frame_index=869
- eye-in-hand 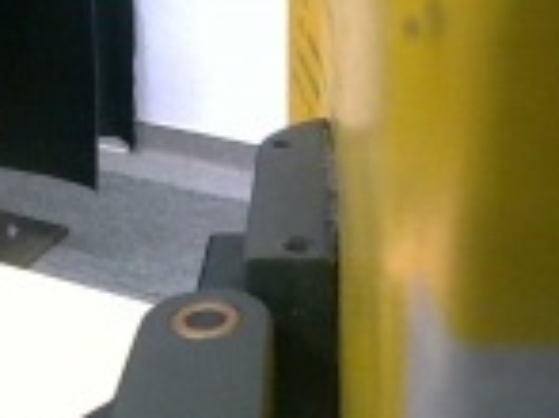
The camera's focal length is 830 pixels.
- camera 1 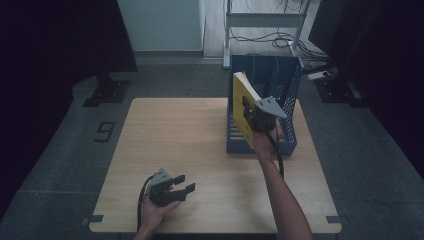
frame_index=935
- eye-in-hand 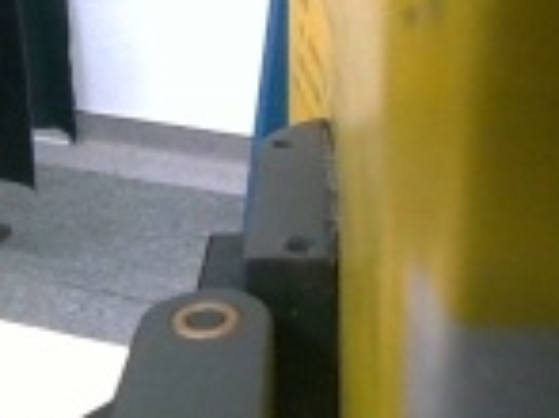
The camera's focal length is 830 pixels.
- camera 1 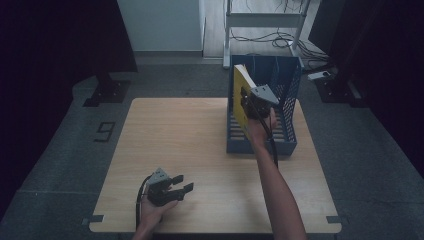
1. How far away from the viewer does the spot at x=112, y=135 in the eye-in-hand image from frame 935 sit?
Approx. 2.11 metres
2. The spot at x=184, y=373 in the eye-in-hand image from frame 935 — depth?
Approx. 0.07 metres
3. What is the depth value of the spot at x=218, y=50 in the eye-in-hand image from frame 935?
Approx. 1.89 metres
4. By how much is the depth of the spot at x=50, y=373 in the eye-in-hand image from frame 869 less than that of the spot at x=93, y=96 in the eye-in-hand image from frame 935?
1.61 metres
